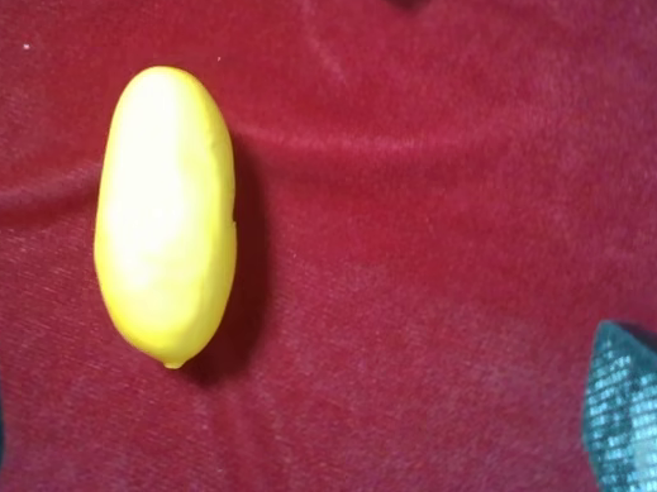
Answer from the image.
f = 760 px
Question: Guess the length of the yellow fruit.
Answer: 12.0 centimeters

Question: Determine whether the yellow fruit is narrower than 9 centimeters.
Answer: yep

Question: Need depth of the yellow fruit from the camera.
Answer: 29.0 centimeters

